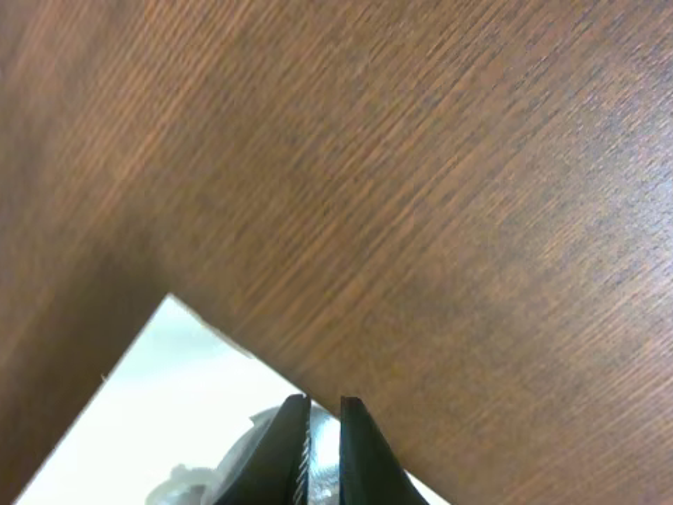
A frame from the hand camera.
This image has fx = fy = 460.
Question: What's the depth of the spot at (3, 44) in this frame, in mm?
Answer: 169 millimetres.

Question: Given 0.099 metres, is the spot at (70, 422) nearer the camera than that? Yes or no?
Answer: No.

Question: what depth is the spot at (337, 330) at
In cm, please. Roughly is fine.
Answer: Estimated at 18 centimetres.

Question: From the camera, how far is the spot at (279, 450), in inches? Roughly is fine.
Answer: The camera is 3 inches from the spot at (279, 450).

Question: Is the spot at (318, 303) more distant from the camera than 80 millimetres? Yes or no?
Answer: Yes.

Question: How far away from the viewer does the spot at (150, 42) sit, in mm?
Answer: 163 millimetres from the camera.

